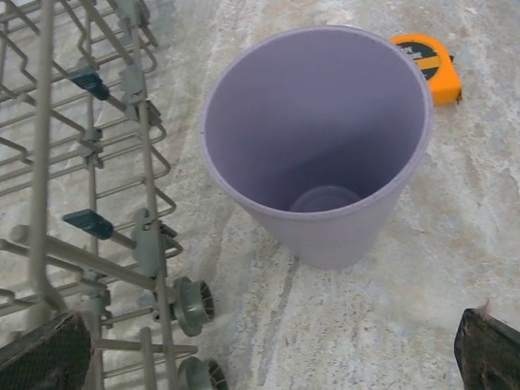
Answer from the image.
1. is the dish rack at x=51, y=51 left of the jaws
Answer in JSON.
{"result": true}
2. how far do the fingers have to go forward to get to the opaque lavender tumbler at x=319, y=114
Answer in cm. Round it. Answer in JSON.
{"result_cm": 13}
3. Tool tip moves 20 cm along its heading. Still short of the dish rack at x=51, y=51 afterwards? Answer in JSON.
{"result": false}
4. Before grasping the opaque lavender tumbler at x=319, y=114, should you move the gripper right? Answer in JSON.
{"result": true}
